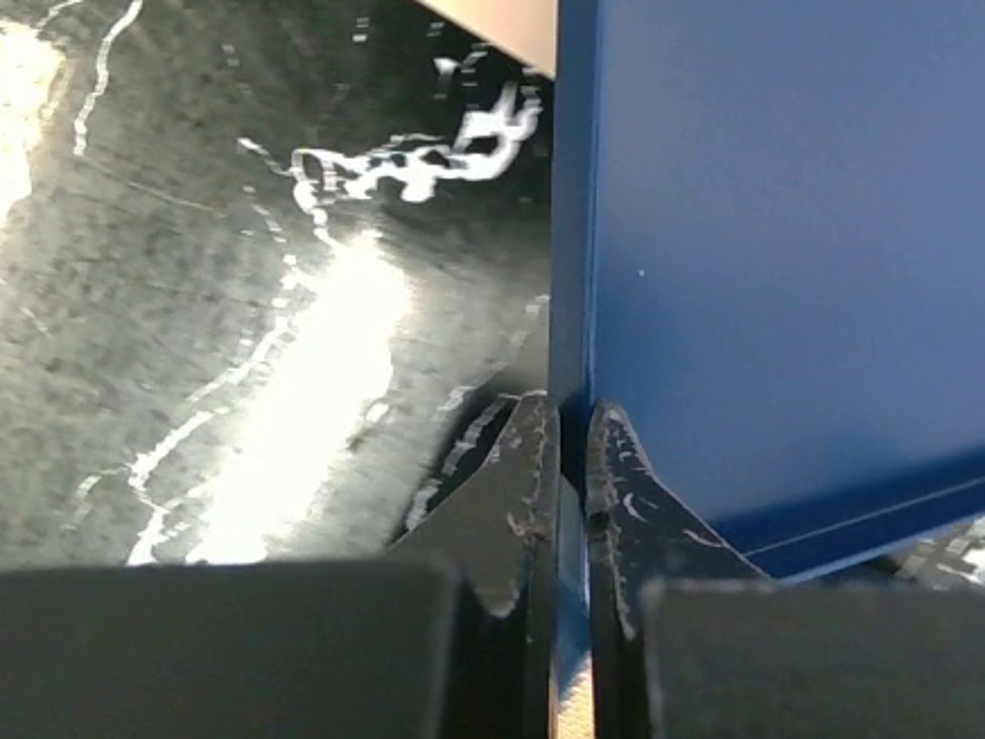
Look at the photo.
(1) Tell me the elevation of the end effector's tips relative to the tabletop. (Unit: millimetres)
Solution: 104 millimetres
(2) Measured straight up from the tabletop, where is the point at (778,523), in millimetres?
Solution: 99 millimetres
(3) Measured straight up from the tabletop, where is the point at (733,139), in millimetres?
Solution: 88 millimetres
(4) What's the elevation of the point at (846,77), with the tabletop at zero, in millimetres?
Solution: 82 millimetres
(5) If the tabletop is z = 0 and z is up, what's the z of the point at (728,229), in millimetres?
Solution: 91 millimetres
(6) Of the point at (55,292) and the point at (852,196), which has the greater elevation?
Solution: The point at (852,196)
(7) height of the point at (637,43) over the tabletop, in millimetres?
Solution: 89 millimetres
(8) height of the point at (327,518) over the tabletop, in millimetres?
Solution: 0 millimetres
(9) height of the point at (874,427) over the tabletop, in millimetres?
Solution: 91 millimetres
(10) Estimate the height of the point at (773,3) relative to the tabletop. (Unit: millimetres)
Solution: 84 millimetres
